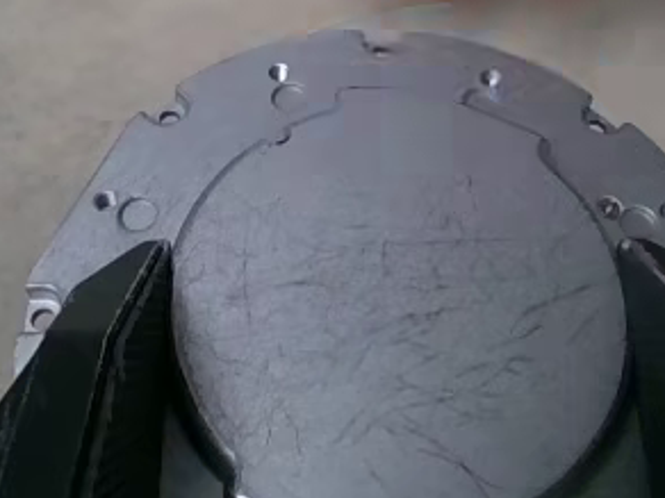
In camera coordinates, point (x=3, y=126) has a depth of sixteen centimetres.
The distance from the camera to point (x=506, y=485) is nine centimetres.
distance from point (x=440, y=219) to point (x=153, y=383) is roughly four centimetres
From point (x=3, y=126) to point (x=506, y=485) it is eleven centimetres.
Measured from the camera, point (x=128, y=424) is eight centimetres away.
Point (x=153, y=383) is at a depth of nine centimetres.
